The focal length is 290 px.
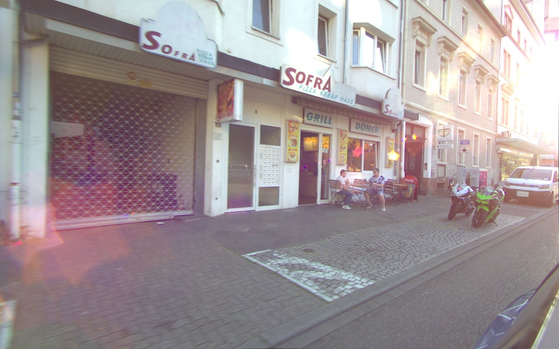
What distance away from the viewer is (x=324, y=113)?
379 inches

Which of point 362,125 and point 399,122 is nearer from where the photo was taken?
point 362,125

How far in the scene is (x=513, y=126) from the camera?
2513cm

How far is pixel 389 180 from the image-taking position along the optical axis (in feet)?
39.7

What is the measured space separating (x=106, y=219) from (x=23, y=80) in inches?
111

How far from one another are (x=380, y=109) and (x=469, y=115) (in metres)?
12.0

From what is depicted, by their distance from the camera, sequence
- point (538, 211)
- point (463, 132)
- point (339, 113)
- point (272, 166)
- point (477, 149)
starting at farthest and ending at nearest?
point (477, 149)
point (463, 132)
point (538, 211)
point (339, 113)
point (272, 166)

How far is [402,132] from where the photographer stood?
12983 millimetres

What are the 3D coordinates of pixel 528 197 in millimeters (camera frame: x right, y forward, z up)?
(11572, 13240, -1152)

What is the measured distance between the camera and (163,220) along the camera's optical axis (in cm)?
681

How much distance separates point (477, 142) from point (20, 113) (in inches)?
932

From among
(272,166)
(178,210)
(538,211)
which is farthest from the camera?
(538,211)

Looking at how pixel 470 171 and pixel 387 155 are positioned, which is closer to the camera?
pixel 387 155

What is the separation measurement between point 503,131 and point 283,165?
23404 millimetres

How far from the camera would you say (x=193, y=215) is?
23.3ft

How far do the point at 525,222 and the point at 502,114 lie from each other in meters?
19.0

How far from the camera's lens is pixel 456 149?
1710 cm

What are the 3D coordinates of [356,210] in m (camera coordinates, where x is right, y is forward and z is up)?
(2.55, 9.09, -1.18)

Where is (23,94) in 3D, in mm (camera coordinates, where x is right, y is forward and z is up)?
(-4188, 4798, 1220)

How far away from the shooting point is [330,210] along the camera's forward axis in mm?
8706

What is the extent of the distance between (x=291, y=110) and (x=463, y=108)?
1421 cm

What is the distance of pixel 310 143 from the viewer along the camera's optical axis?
587 inches

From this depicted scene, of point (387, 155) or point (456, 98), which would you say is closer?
point (387, 155)
